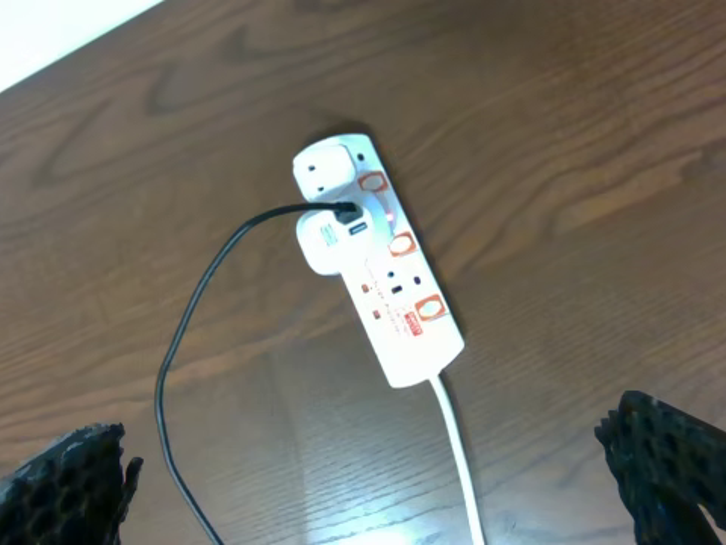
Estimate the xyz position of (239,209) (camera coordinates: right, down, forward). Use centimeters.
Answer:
(-11.1, -5.7, 43.7)

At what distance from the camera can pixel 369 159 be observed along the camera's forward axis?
1.308 ft

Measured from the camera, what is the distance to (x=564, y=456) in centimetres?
38.4

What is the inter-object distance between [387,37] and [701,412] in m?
0.391

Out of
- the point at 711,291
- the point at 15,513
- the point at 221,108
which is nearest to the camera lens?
the point at 15,513

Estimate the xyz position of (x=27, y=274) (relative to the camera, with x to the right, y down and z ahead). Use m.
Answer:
(-0.329, 0.002, 0.467)

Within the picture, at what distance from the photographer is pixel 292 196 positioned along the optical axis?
431 mm

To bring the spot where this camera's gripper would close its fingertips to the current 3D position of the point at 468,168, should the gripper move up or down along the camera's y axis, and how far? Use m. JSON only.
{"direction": "up", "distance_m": 0.121}

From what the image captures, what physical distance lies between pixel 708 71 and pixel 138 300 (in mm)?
516

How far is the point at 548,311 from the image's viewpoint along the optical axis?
0.394 meters

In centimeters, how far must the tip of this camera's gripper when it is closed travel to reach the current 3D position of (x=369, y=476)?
33.6

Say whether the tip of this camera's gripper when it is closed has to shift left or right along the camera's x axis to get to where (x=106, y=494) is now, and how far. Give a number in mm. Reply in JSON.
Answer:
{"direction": "left", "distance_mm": 42}

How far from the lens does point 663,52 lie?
395mm

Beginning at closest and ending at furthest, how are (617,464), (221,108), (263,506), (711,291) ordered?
1. (617,464)
2. (711,291)
3. (263,506)
4. (221,108)

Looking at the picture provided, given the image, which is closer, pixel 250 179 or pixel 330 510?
pixel 330 510

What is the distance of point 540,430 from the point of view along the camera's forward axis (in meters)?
0.388

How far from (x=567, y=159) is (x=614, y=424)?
0.351 m

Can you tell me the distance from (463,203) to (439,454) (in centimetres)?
20.5

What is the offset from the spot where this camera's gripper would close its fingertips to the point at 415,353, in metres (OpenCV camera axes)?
(0.043, 0.028, 0.286)

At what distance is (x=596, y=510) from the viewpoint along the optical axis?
0.378m

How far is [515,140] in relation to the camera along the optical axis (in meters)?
0.408

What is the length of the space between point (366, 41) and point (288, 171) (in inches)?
5.27

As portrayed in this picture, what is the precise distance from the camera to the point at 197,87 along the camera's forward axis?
45.3 cm

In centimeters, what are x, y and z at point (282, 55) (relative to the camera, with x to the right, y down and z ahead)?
(-7.4, -19.8, 44.2)

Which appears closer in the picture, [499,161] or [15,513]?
[15,513]

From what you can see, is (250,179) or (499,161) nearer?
(499,161)

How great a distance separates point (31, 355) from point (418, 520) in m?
0.389
